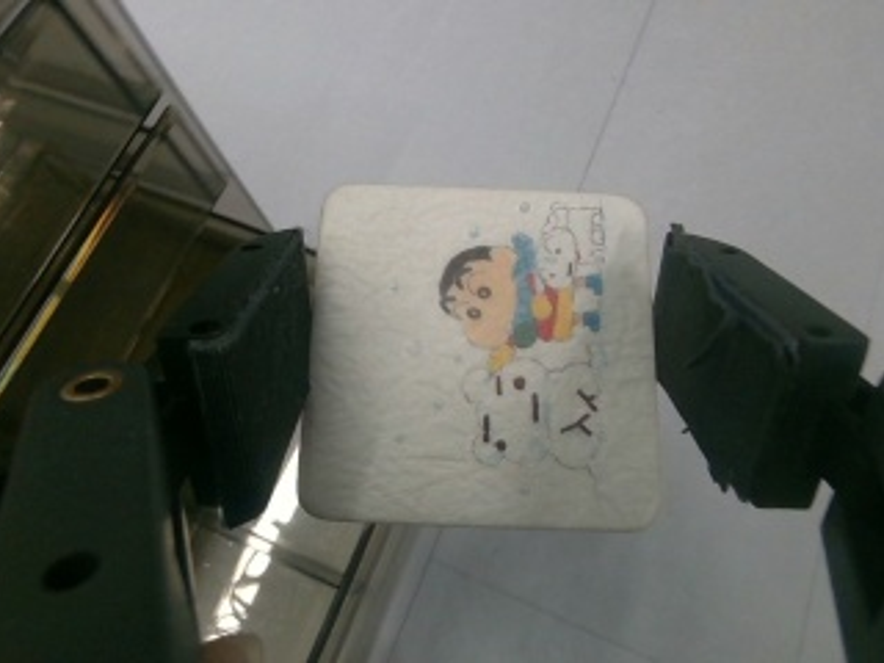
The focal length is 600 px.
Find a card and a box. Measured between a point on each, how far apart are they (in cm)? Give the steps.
Card: pixel (484, 357), depth ~ 8.9 cm
Box: pixel (9, 219), depth ~ 10.8 cm
Offset across the image ~ 8.8 cm
Depth offset = 10.8 - 8.9 = 1.9 cm
Distance = sqrt(offset across the image**2 + depth offset**2) = sqrt(8.8**2 + 1.9**2) = 9.0 cm
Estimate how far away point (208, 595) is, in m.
0.156
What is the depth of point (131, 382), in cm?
6.8
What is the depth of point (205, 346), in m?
0.065
